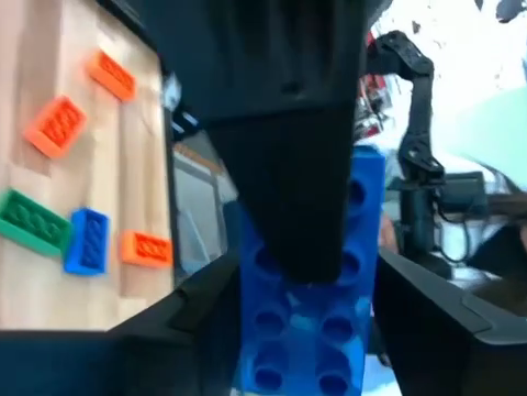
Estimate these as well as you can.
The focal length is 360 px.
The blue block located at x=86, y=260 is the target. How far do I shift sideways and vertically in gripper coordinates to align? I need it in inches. 8.1 inches to the left, then 4.7 inches down
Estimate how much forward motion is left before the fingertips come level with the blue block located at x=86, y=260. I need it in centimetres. ~21.1 centimetres
